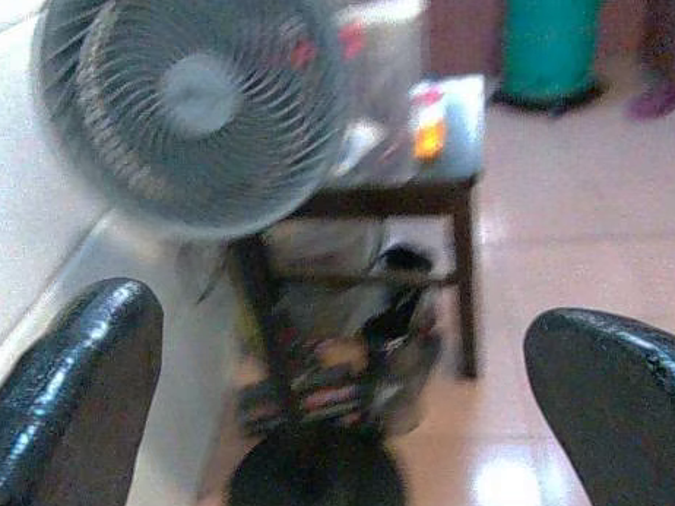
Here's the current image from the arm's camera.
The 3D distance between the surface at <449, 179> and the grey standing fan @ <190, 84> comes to 46.8 cm.
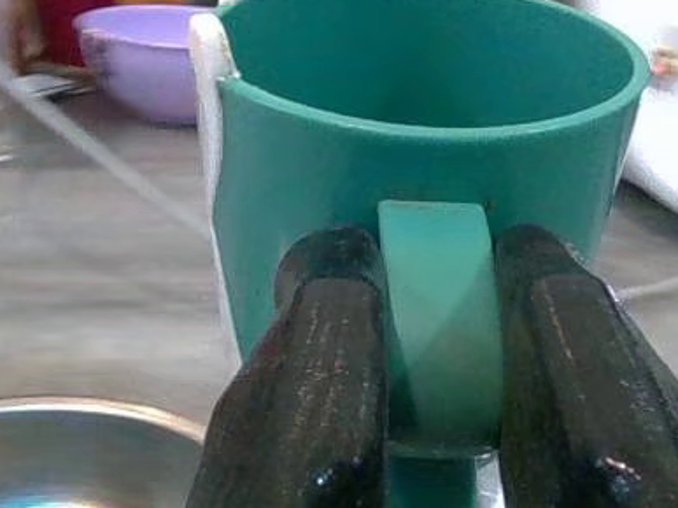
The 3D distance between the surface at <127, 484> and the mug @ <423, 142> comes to 14.2 cm.
